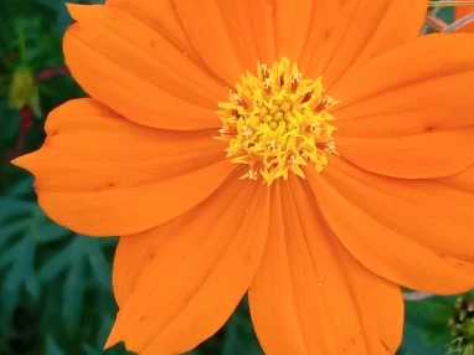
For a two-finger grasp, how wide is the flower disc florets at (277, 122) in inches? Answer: 0.5 inches.
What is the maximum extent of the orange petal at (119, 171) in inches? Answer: 1.0 inches.
